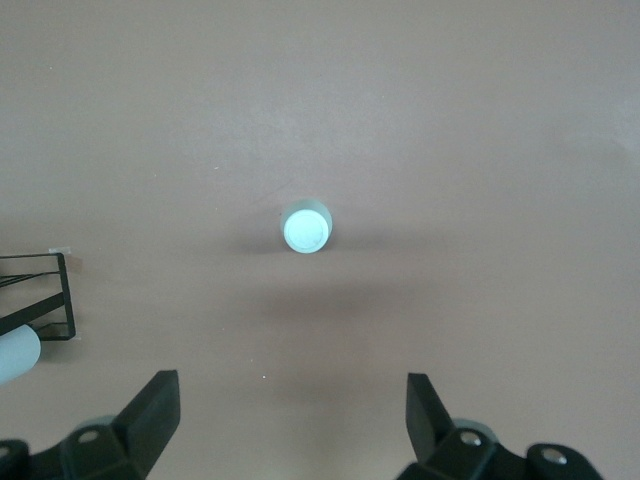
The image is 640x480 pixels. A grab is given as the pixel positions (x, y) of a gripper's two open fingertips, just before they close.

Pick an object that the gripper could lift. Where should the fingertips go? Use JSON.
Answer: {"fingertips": [[277, 226], [334, 230]]}

